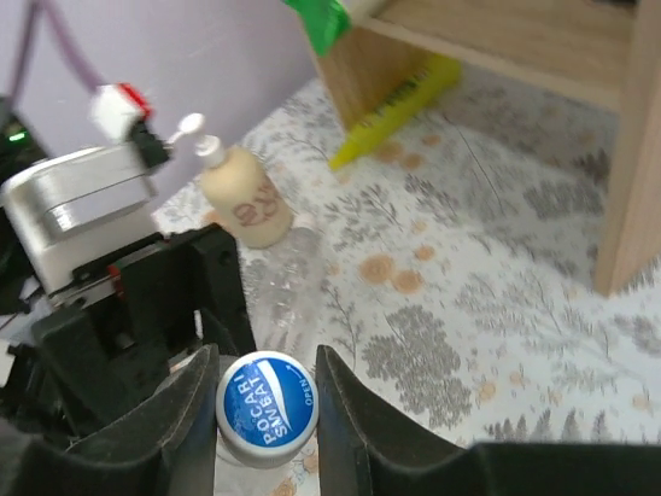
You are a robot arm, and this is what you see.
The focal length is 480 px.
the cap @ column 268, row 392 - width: 2 centimeters
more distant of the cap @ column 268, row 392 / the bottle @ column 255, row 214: The bottle
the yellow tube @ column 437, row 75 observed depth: 61 centimeters
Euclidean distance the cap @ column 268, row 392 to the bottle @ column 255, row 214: 48 centimeters
